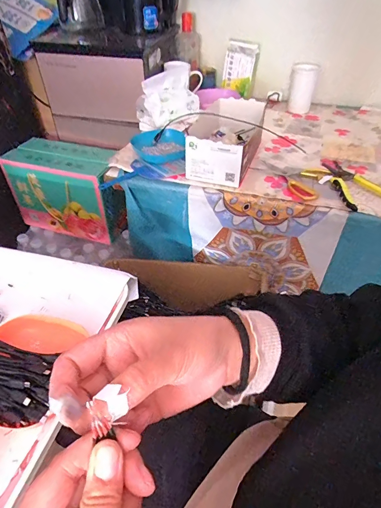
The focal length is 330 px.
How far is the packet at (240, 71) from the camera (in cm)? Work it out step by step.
Endpoints: (252, 42), (241, 96)
Actual size ≈ 17.4 cm
Size in pixels = √((252 - 241)² + (96 - 42)²) = 55 px
Depth = focal length × actual size / size in pixels = 330 × 17.4 / 55 = 104.4 cm
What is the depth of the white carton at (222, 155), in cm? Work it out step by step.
Endpoints: (225, 98), (225, 187)
Actual size ≈ 20.2 cm
Size in pixels = 187 - 98 = 89 px
Depth = focal length × actual size / size in pixels = 330 × 20.2 / 89 = 74.9 cm
